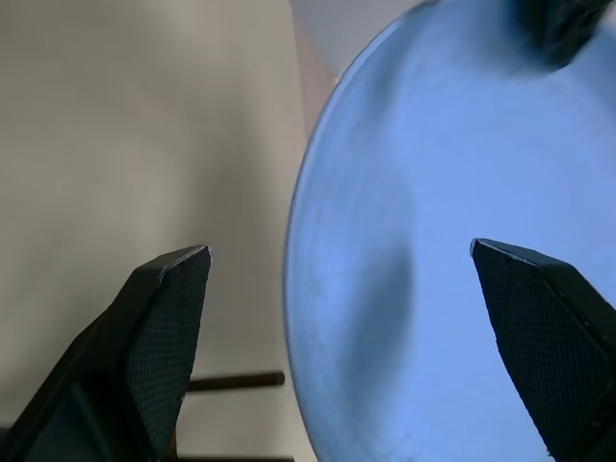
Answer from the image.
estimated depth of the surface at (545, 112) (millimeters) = 147
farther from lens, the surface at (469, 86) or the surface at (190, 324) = surface at (469, 86)
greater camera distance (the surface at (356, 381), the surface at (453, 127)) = surface at (453, 127)
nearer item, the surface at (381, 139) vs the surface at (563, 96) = surface at (381, 139)
